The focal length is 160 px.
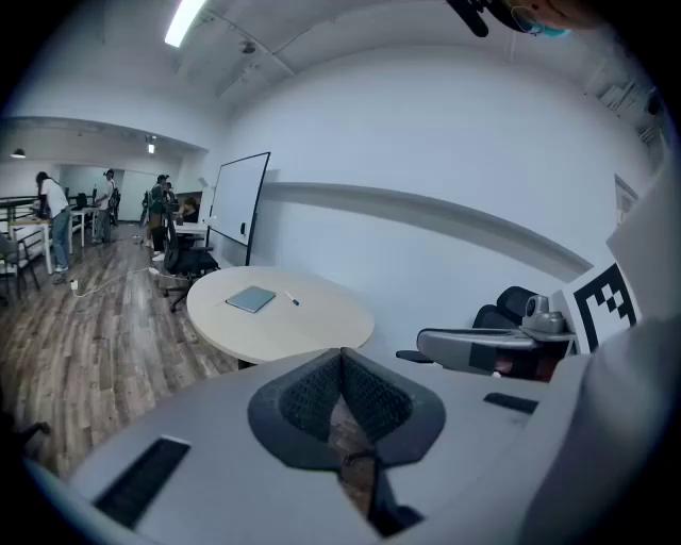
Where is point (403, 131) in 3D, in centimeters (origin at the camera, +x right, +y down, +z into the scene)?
(45.8, -100.9, 90.1)

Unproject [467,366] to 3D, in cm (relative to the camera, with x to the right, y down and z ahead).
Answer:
(10.0, 7.5, 9.6)

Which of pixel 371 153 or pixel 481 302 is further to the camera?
pixel 371 153

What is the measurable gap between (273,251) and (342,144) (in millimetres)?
1277

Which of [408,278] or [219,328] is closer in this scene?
[219,328]

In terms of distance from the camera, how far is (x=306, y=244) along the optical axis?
1.500 metres

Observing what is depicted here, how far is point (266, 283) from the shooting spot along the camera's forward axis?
95.3cm

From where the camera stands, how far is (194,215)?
2.624m

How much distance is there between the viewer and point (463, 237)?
0.901 metres

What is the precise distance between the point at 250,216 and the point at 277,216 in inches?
13.21

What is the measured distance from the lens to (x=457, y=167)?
78.0 cm

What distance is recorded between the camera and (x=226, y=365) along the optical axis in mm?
1233

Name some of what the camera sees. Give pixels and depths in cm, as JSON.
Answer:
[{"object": "whiteboard", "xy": [241, 201], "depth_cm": 150.0}, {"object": "notebook", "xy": [251, 299], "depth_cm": 72.3}]

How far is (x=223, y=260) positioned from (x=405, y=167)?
2.858 m

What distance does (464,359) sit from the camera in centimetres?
9.8

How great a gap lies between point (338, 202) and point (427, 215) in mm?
719

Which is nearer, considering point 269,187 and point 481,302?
point 481,302

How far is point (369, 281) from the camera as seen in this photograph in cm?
123.3
